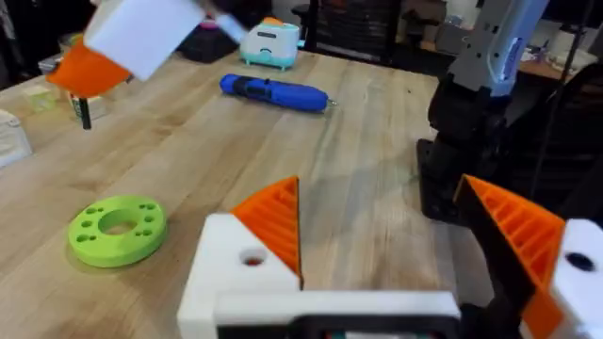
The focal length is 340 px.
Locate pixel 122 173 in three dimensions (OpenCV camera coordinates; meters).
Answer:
(-0.225, 0.001, 0.438)

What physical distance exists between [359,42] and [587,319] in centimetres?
165.2

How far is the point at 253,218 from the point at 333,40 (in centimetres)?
164.9

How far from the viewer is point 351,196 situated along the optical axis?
45.6 centimetres

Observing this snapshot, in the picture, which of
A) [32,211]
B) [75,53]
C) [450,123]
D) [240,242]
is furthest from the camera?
[450,123]

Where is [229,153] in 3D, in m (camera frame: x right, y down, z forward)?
(-0.102, -0.029, 0.504)

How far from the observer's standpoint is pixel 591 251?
112mm

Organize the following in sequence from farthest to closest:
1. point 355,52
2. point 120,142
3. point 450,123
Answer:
1. point 355,52
2. point 120,142
3. point 450,123

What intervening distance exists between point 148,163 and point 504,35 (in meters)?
0.453

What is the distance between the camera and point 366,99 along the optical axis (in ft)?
2.385

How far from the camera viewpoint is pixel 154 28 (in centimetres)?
16.0

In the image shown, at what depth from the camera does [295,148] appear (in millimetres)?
536

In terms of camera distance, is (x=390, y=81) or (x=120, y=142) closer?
(x=120, y=142)

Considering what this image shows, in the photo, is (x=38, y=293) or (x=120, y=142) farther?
(x=120, y=142)

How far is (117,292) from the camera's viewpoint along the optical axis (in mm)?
305

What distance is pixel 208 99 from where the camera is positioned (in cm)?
63.8

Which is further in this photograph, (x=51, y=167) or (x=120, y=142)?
(x=120, y=142)

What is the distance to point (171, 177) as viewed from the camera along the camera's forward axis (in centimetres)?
44.2

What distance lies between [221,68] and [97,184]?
443 millimetres

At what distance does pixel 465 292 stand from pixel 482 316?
47 millimetres

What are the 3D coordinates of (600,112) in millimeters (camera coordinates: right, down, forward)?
(815, -163, 926)

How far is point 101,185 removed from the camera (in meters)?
0.414

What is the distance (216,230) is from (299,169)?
0.367 meters
